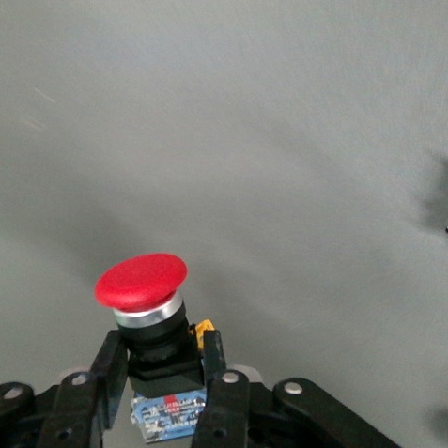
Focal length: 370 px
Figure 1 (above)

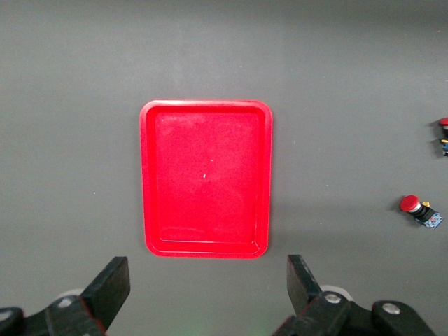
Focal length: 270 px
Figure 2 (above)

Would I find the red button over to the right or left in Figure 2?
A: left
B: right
B
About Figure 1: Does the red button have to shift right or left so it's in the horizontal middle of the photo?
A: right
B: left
A
